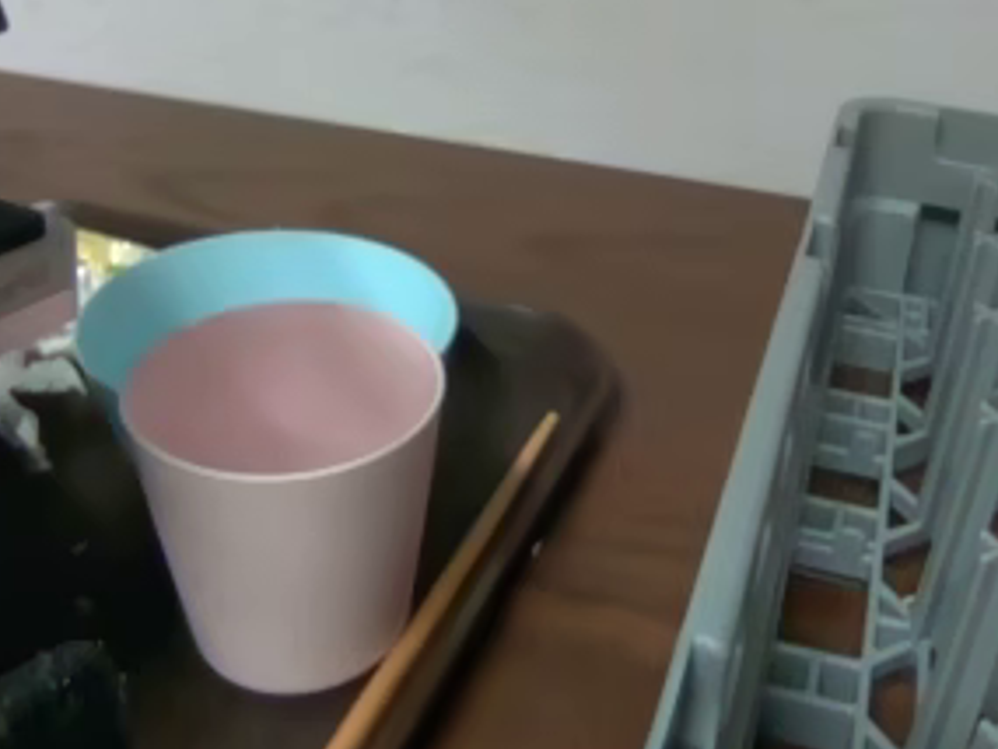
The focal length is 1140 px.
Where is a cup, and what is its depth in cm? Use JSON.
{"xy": [288, 393], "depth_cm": 30.5}
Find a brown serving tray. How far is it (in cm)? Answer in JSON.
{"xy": [54, 575], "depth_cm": 32.2}
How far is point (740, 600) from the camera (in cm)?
21.0
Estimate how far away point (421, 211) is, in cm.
55.8
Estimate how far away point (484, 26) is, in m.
0.61
